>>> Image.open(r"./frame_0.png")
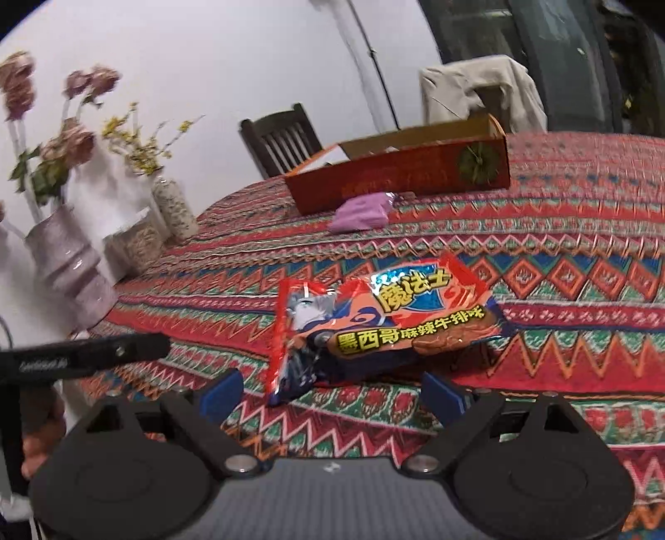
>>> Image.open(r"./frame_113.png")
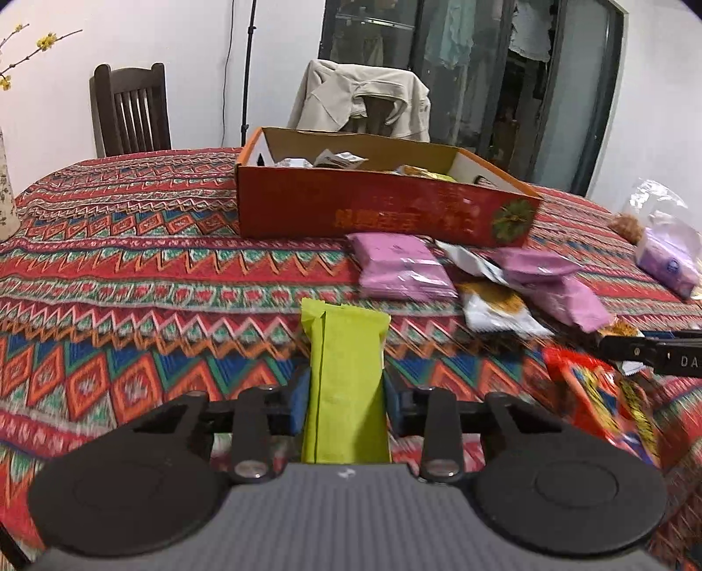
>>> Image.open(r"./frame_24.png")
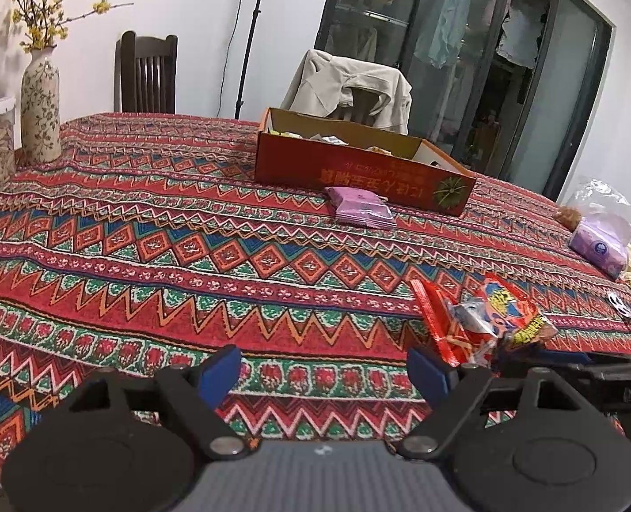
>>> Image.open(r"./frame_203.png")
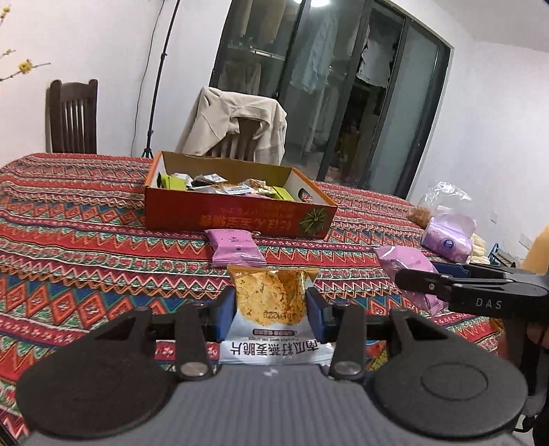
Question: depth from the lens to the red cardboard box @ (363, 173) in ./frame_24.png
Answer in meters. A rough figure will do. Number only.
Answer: 0.43

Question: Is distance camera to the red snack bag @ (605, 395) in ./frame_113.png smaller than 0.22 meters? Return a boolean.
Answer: true

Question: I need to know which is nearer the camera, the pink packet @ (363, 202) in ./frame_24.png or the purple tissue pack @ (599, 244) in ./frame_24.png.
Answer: pink packet

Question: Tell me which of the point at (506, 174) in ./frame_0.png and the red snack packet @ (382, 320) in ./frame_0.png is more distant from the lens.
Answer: point at (506, 174) in ./frame_0.png

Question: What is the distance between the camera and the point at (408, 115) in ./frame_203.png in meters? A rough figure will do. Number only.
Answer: 2.30

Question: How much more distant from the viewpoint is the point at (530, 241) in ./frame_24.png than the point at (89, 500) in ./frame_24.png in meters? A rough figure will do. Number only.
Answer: 0.45

